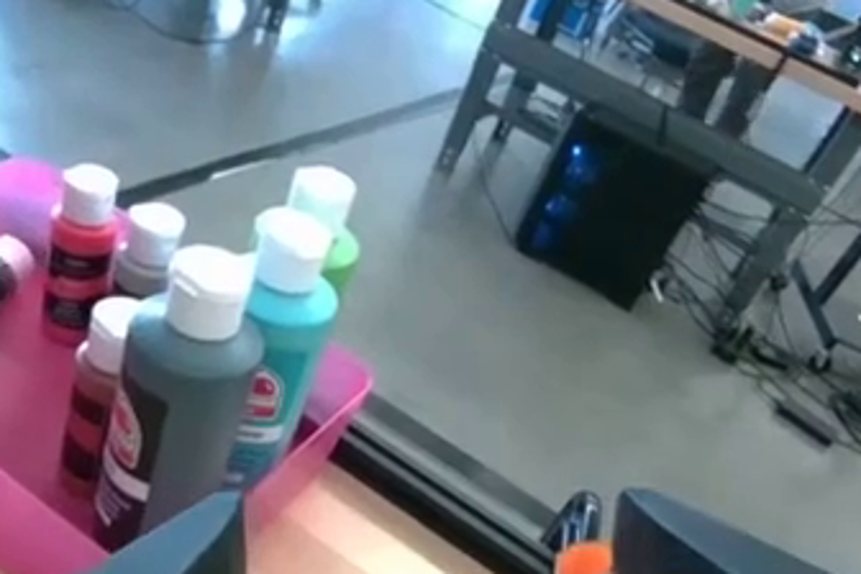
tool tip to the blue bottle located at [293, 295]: 230 millimeters.
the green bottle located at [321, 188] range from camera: 361 millimeters.
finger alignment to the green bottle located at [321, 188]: 33 millimeters left, then 10 millimeters up.
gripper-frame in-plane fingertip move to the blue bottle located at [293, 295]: 42 millimeters left, then 26 millimeters down.
